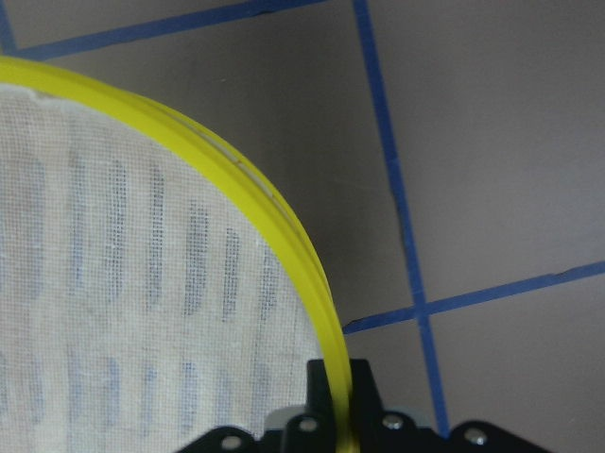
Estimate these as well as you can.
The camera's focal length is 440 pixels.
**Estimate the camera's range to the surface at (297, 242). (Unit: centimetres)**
Close to 12.4 centimeters.

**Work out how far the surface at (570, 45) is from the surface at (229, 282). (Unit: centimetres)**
roughly 30.6 centimeters

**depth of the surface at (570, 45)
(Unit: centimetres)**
Its depth is about 31.2 centimeters.

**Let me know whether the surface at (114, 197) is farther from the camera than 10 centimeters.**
yes

